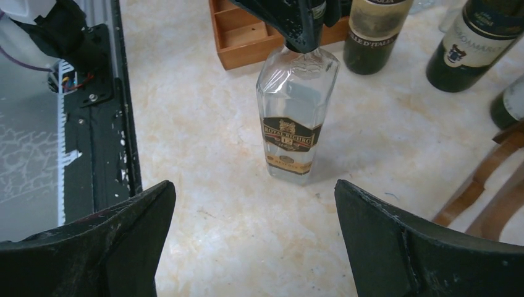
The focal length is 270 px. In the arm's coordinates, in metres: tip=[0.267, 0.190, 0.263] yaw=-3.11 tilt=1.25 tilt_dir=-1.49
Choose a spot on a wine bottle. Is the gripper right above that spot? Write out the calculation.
Wine bottle: pixel (507, 111)
Spot straight below the gripper: (280, 229)
Error right in the image ≈ 0.310 m
Error up in the image ≈ 0.143 m
Image right, in the arm's axes = (cos(yaw), sin(yaw)) = (cos(-3.11), sin(-3.11)) = (-1.000, -0.032)
Image up, in the arm's axes = (-sin(yaw), cos(yaw)) = (0.032, -1.000)
Move = error right × image right + error up × image up = 0.310 × (-1.000, -0.032) + 0.143 × (0.032, -1.000) = (-0.305, -0.153) m
New position = tip + move = (0.267, 0.190) + (-0.305, -0.153) = (-0.038, 0.037) m
Length of the move = √((-0.305)² + (-0.153)²) = 0.341 m
Lined up (within 0.02 m)? 0.341 ≥ 0.02, so no
